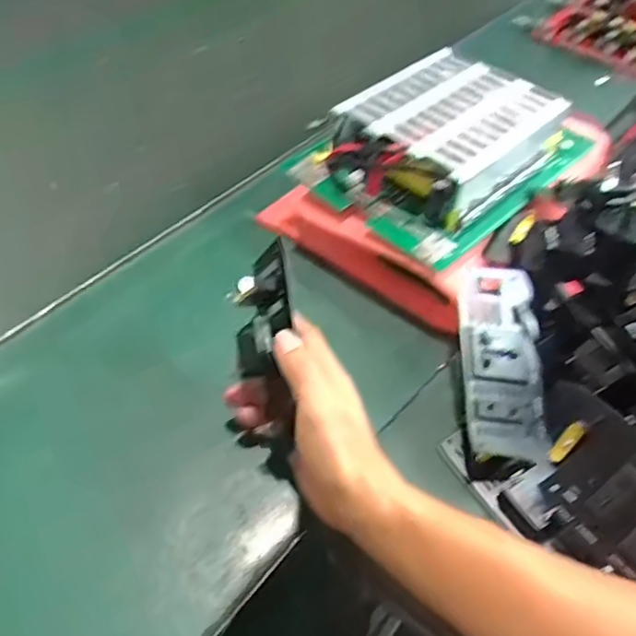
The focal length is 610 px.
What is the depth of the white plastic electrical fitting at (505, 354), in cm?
43.1
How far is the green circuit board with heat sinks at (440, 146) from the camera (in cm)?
54.8
